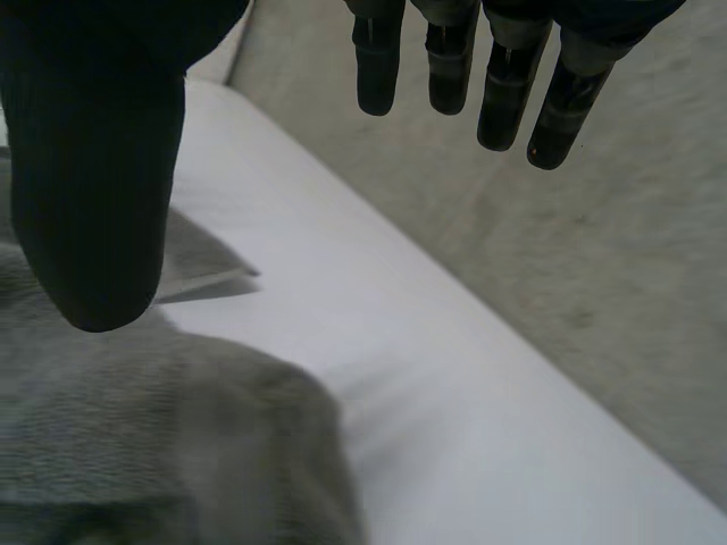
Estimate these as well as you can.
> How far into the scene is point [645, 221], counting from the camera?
About 51 cm.
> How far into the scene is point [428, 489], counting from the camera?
About 32 cm.
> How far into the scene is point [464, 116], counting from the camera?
About 62 cm.
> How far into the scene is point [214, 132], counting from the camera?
About 67 cm.
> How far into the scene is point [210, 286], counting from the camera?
About 38 cm.
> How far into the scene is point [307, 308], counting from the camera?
About 42 cm.
